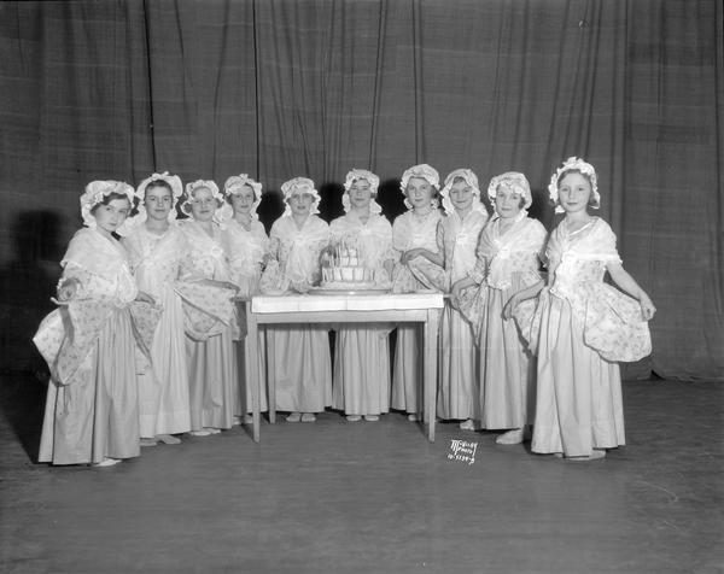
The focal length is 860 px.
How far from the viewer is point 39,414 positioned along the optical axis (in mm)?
5824

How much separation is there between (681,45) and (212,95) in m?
3.82

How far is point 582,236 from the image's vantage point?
4.52 metres

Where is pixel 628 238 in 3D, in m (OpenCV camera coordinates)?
(2.19, -0.40, 7.10)

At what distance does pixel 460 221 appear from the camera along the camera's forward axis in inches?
213

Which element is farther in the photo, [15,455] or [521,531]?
[15,455]

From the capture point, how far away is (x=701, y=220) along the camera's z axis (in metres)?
7.09

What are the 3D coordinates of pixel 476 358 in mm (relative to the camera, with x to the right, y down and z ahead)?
(704, 444, 5328)

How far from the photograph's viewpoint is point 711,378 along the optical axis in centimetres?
702

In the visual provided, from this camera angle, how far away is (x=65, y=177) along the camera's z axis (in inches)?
279

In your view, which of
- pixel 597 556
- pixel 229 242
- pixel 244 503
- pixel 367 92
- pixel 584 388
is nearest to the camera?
pixel 597 556

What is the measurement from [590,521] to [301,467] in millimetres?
1517

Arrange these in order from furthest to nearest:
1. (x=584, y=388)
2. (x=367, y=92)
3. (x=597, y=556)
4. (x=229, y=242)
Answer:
(x=367, y=92) > (x=229, y=242) > (x=584, y=388) > (x=597, y=556)

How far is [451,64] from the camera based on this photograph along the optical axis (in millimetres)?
6879

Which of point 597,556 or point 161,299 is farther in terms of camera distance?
point 161,299

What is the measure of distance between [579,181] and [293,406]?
7.69 feet

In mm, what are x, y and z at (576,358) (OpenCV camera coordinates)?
(1120, 376, 4512)

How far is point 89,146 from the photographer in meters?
7.00

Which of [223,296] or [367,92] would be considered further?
[367,92]

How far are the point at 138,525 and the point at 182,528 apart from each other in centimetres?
20

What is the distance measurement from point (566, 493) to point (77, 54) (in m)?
5.23

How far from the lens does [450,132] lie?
6.91 meters

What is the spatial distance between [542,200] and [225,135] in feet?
8.52
